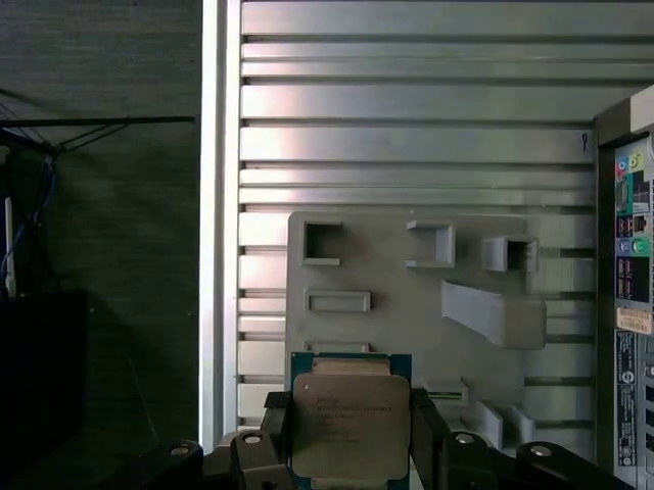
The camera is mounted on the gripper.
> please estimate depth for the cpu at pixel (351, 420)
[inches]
Approximately 5.8 in.
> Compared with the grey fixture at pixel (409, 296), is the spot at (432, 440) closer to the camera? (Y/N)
Y.
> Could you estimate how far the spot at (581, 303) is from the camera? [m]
Approximately 0.374 m.
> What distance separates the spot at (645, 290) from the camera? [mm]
Approximately 321 mm.
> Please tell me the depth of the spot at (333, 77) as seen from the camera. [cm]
Approximately 37.9 cm.
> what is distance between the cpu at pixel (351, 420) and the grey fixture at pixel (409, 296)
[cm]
Approximately 23.1 cm.
